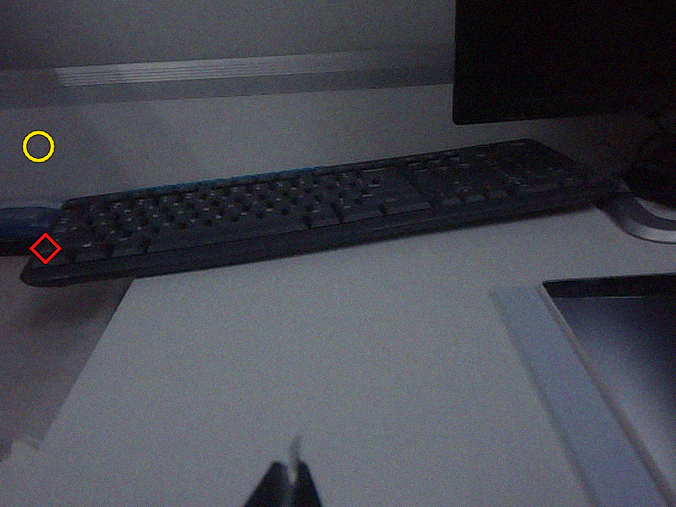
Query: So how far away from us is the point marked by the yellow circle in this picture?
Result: The camera is 22.8 inches from the point marked by the yellow circle.
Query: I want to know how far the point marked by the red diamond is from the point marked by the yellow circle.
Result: 9.5 inches or so.
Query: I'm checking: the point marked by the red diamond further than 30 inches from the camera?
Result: nope
